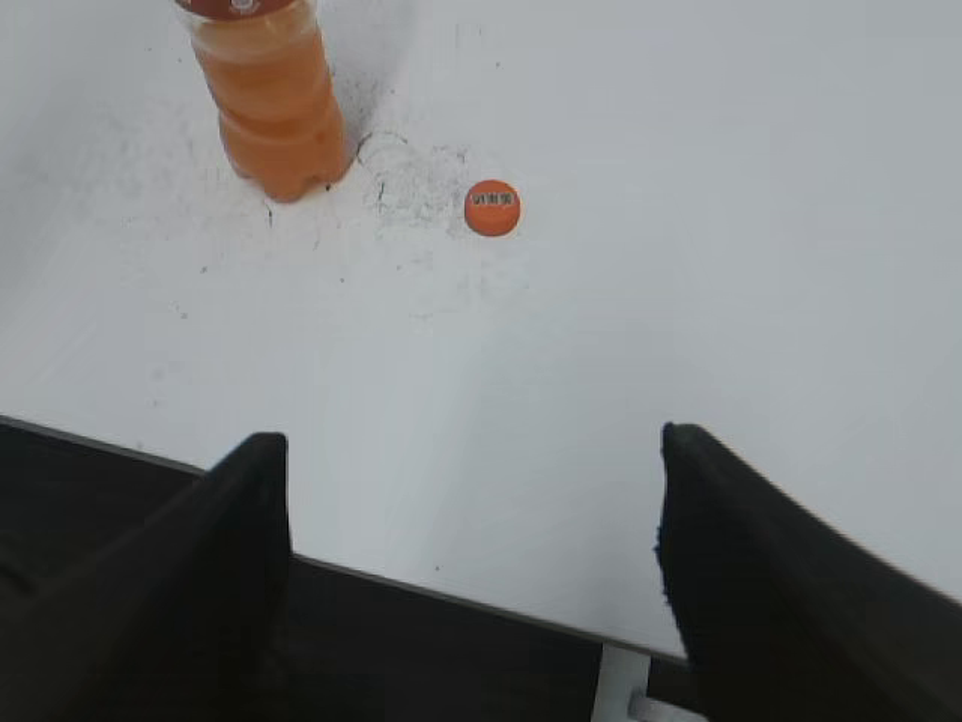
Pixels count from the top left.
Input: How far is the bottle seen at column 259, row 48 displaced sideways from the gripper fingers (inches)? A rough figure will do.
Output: left: 3 inches
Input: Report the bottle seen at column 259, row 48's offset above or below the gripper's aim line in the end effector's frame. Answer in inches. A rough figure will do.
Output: up: 2 inches
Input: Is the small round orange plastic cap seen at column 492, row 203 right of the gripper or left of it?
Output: right
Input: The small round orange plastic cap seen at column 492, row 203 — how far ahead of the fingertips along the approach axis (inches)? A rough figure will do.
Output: 10 inches
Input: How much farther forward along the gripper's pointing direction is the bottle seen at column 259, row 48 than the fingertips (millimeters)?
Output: 224 millimeters
